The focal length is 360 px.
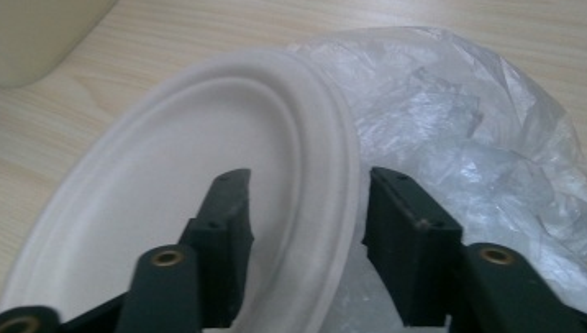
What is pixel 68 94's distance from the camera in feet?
0.741

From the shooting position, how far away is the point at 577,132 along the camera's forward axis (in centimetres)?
19.6

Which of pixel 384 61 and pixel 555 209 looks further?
pixel 384 61

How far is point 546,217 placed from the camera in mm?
143

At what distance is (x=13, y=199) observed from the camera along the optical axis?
187 mm

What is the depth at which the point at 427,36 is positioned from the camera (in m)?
0.165

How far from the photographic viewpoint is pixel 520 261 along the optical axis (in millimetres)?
66

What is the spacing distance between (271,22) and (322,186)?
0.197m

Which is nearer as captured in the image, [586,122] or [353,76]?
[353,76]

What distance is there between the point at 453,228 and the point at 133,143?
0.155 metres

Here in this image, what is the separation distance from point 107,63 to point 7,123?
0.239ft

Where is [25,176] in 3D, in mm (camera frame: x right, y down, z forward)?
(-153, 6, 195)

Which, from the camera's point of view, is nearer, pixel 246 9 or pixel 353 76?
pixel 353 76

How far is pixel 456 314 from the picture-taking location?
6.9 centimetres

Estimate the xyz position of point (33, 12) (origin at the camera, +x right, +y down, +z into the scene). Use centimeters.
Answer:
(-16.1, -9.6, 21.3)

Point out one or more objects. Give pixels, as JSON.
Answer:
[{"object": "plate", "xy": [200, 189]}]

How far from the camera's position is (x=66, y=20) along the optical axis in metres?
0.235

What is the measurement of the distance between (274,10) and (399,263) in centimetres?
22.8
